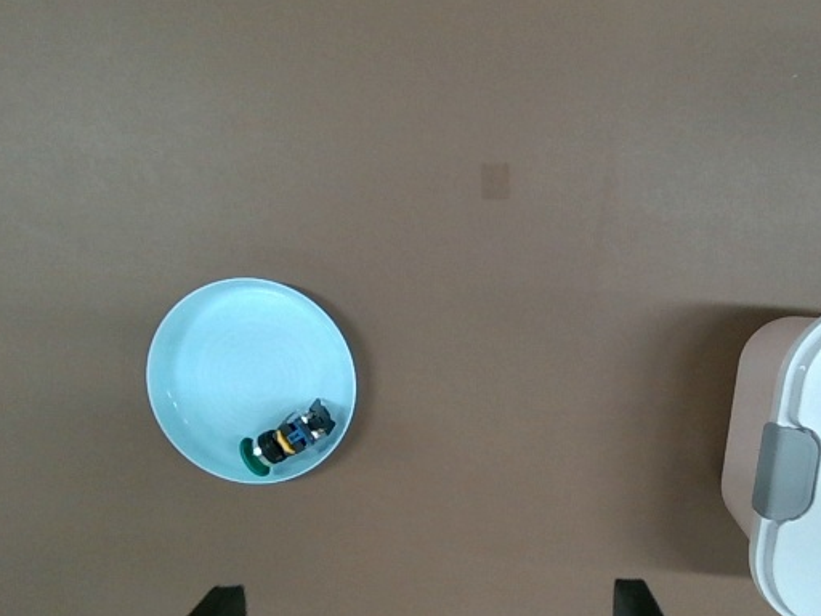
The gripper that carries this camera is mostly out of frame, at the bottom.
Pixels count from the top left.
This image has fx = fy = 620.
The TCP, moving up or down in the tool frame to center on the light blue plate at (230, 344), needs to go 42 mm up.
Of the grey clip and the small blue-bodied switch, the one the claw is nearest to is the grey clip.
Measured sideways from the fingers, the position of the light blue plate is 207 mm to the left.
